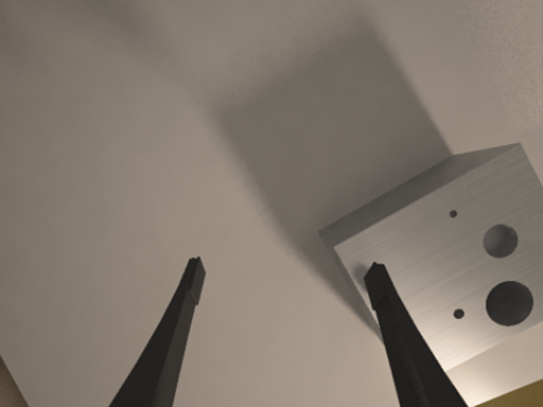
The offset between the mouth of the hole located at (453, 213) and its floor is 0.004m.
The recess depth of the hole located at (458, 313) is 0.005m.
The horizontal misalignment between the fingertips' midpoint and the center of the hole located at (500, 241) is 0.142m.
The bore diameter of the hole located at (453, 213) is 0.005m.
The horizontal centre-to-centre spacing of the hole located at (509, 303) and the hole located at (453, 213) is 0.072m.
